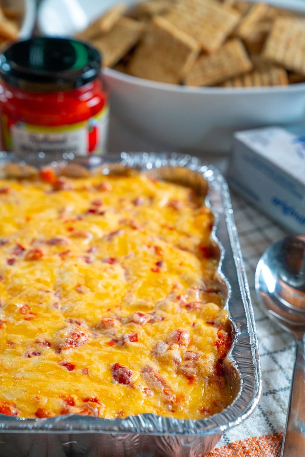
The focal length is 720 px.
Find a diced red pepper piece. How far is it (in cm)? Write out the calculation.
Location: (158, 383)
Endpoints: (144, 368), (174, 401)
Apparent size = √((174 - 144)² + (401 - 368)²) = 45 px
Actual size ≈ 2.2 cm
Distance = focal length × actual size / apparent size = 720 × 2.2 / 45 = 35.2 cm
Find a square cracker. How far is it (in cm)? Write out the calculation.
Location: (163, 53)
Endpoints: (131, 73), (188, 36)
Apparent size = √((188 - 131)² + (73 - 36)²) = 68 px
Actual size ≈ 5.0 cm
Distance = focal length × actual size / apparent size = 720 × 5.0 / 68 = 52.9 cm
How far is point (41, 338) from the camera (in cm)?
36.4
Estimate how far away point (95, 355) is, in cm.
36.0
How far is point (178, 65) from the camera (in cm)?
52.1
